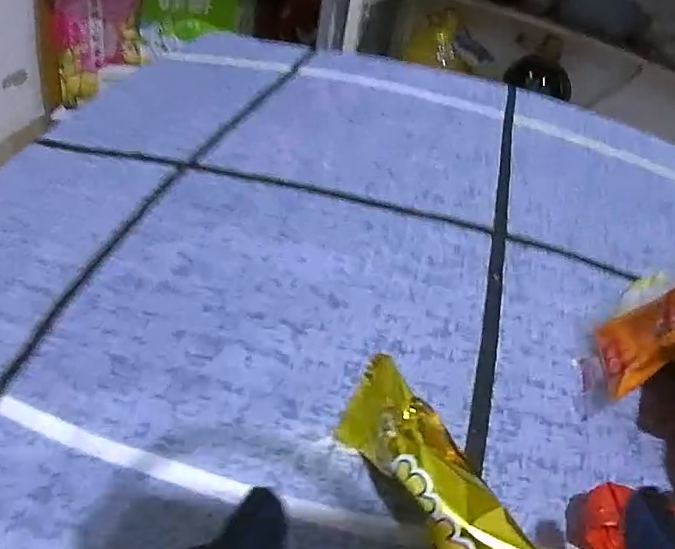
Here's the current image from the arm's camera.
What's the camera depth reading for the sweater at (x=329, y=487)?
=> not in view
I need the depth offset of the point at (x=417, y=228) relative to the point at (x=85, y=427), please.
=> approximately 9.0 centimetres
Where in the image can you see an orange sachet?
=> (x=656, y=332)
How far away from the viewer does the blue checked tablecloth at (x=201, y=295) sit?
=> approximately 19.5 centimetres
